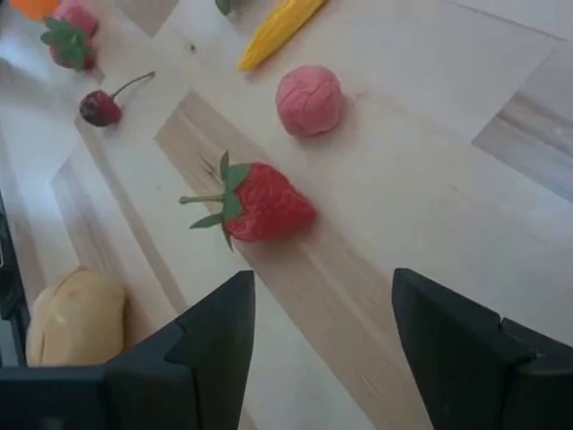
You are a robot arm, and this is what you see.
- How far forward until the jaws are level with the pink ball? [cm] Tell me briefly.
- The pink ball is 6.2 centimeters ahead.
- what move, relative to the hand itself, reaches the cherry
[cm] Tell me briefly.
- Move 13.2 centimeters left, 3.4 centimeters up and 16.3 centimeters forward.
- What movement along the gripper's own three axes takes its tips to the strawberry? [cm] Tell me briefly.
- 2.0 centimeters left, 1.0 centimeters up and 3.9 centimeters forward, relative to the hand.
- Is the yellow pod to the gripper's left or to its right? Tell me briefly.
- Hmm, left.
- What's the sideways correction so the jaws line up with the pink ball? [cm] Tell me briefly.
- Something like 0.3 centimeters left.
